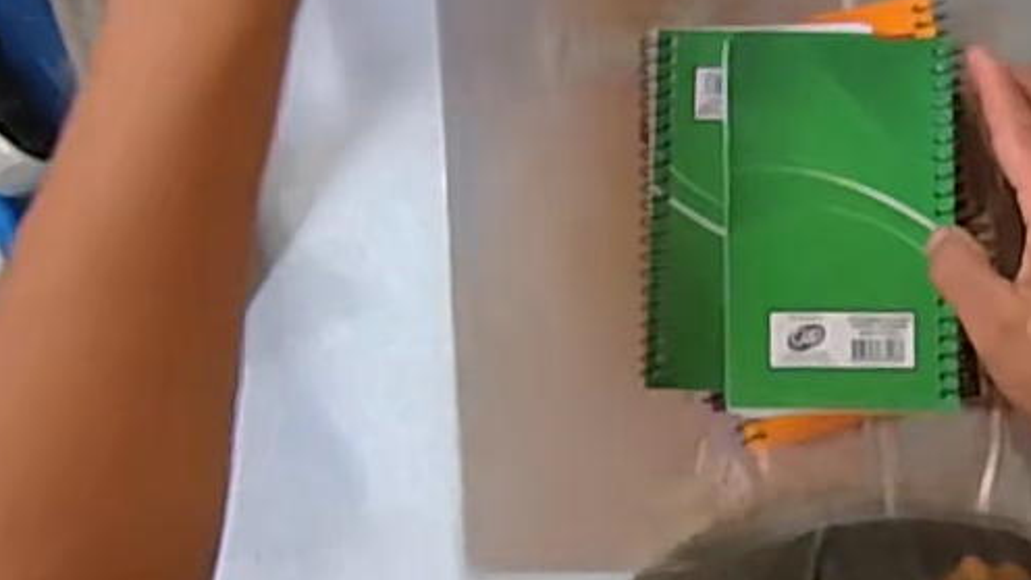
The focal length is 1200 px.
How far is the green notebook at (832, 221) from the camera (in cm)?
42.7
